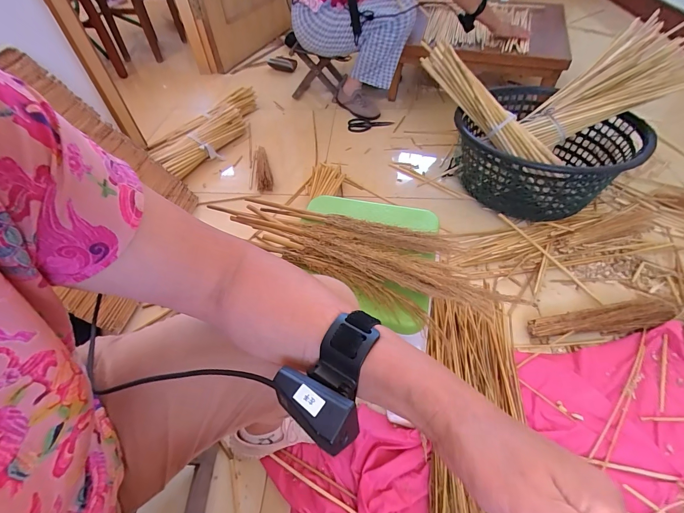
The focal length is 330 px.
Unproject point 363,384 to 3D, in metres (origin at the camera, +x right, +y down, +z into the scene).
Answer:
(0.016, 0.093, 0.242)

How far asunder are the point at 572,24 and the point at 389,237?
2.508 meters

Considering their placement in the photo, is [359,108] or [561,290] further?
[359,108]

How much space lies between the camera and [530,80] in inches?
52.77

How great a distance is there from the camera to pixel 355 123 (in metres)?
1.460

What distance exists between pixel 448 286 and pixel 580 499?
0.288 m

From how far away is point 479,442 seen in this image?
0.600 feet

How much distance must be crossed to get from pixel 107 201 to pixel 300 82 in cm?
174.7

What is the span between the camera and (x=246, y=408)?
351 mm

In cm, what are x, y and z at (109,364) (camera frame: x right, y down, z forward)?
(-26.7, 12.4, 37.7)

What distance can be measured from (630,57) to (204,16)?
1.764 meters

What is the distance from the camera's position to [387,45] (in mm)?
1256

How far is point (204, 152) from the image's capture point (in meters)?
1.260

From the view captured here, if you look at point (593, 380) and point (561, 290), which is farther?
point (561, 290)

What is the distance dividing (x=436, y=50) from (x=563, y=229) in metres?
0.629

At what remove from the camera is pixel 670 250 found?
2.964ft

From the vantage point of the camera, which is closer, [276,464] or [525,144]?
[276,464]

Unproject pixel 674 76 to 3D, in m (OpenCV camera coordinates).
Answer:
(0.893, -0.483, 0.900)

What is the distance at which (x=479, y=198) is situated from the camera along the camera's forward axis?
3.458ft

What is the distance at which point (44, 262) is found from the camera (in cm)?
19.5

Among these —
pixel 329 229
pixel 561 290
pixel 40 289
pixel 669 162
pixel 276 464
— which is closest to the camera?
pixel 40 289

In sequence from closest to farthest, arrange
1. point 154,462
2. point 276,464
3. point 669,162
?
point 154,462 < point 276,464 < point 669,162

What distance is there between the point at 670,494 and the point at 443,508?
386mm
